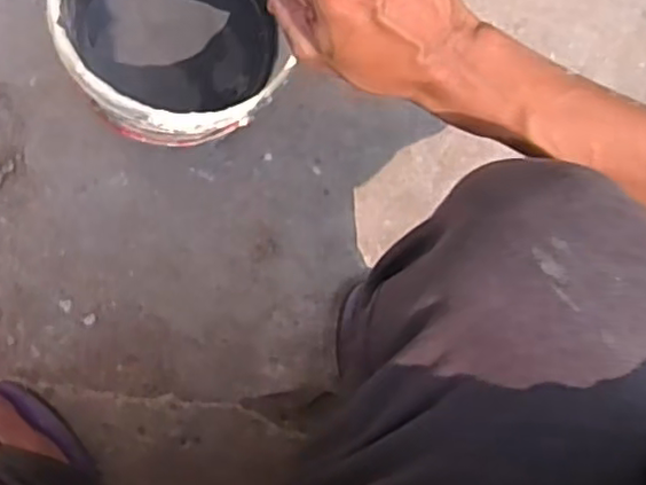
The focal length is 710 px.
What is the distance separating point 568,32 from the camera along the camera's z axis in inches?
27.87

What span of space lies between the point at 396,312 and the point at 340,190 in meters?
0.36

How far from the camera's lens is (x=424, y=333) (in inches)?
12.31

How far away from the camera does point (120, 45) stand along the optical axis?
1.867ft

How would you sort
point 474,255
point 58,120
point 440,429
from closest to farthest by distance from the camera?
point 474,255 < point 440,429 < point 58,120

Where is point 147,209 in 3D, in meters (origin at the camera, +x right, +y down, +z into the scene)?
(-0.163, -0.031, 0.634)

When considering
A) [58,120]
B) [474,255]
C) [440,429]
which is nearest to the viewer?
[474,255]

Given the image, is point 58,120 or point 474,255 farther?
point 58,120

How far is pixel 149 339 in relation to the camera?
63.4 centimetres

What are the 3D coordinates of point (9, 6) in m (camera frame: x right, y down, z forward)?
(-0.287, -0.215, 0.600)

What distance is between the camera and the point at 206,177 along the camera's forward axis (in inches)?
25.30

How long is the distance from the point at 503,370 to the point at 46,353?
451 mm

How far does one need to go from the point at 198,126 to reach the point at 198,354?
0.823ft

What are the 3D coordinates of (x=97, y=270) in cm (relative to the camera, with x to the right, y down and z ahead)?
(-20.6, 2.4, 62.6)

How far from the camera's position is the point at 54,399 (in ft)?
1.99

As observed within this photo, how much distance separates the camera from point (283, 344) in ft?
2.19

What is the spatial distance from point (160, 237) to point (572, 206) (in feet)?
1.40

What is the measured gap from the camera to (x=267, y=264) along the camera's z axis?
2.165 feet

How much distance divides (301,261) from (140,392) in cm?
18.9

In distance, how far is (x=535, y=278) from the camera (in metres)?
0.28

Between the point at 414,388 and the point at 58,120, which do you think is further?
the point at 58,120
